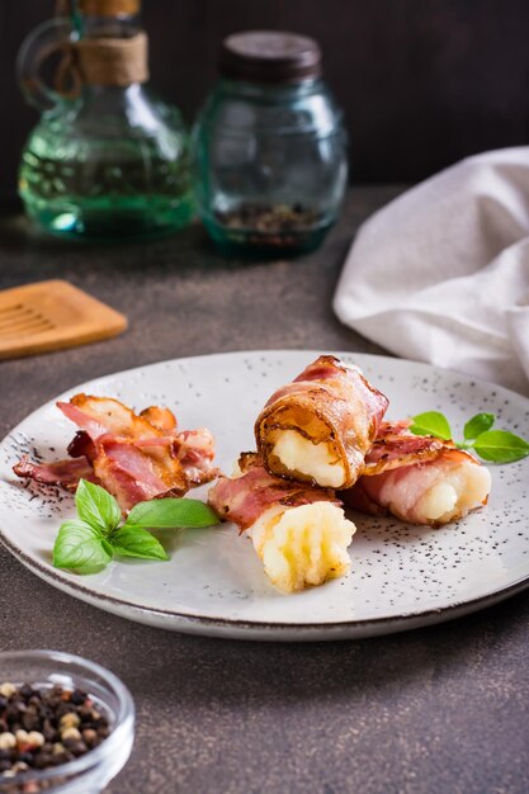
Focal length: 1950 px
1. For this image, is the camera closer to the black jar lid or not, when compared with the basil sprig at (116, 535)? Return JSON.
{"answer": false}
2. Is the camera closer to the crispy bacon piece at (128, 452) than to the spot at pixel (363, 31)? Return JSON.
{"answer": true}
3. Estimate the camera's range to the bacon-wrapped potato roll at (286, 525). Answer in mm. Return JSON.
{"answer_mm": 809}
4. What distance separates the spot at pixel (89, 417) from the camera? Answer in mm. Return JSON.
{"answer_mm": 903}
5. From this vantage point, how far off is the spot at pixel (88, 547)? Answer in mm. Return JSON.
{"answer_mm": 815}
